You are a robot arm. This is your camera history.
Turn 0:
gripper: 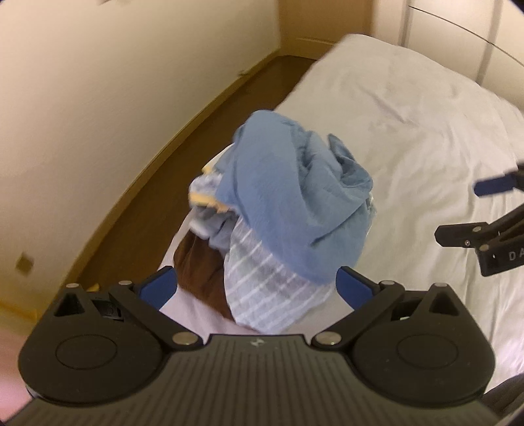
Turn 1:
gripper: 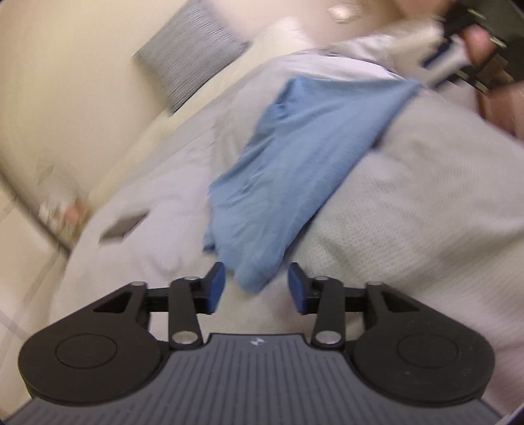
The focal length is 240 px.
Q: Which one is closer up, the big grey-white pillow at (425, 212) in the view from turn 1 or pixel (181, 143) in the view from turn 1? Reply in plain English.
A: The big grey-white pillow at (425, 212) in the view from turn 1, I think.
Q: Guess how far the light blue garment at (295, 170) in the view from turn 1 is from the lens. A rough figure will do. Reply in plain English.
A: Somewhere near 9in.
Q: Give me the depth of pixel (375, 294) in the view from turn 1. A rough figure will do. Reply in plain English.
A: The camera is 3in from pixel (375, 294) in the view from turn 1.
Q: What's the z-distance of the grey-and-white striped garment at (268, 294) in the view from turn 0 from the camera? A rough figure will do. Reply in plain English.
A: Roughly 11in.
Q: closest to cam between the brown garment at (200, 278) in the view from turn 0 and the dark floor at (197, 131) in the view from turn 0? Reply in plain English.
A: Closer: the brown garment
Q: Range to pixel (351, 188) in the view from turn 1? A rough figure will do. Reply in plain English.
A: Roughly 7in.
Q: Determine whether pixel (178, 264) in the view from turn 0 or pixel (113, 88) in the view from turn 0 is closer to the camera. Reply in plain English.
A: Going with pixel (178, 264) in the view from turn 0.
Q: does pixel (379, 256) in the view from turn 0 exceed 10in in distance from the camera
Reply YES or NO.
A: YES
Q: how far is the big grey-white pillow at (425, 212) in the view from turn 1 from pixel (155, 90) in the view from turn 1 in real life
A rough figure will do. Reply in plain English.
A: It comes to 46in.
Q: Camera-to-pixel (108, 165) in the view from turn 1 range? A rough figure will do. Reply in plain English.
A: That's 47in.
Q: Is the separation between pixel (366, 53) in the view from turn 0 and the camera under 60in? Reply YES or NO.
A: YES
